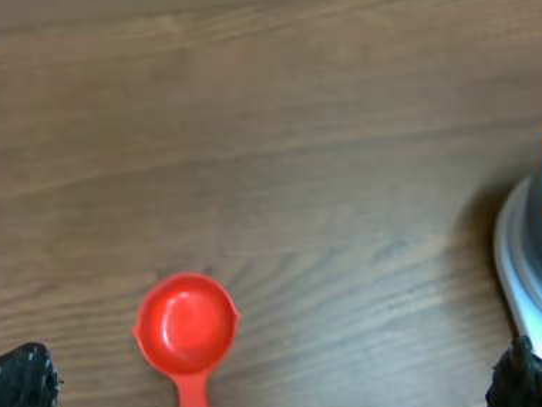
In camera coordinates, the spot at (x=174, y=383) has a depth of 310 millimeters.
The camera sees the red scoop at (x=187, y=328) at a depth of 312 millimeters.
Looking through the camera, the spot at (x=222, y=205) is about 362 millimeters away.
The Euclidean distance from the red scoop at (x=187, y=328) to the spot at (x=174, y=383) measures 38 millimeters.
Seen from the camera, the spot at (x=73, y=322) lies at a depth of 330 millimeters.
